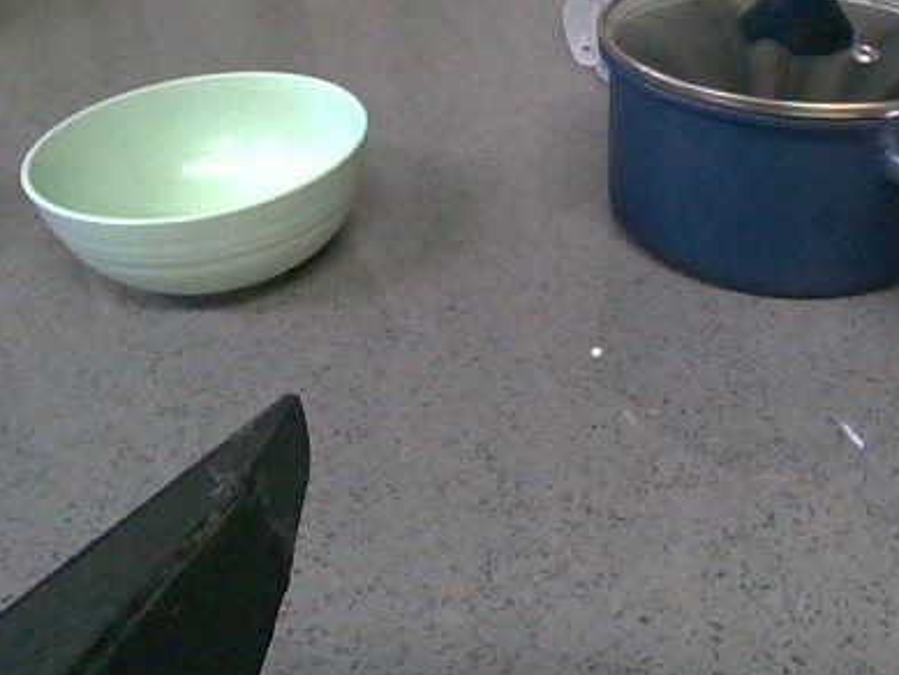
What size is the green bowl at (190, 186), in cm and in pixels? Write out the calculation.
Actual span: about 12.5 cm
Opposite edges: (21, 182), (357, 182)
Span in pixels = 357 - 21 = 336 px
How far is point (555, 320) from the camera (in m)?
0.372
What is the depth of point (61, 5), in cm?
72.2
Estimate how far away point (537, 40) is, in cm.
65.4
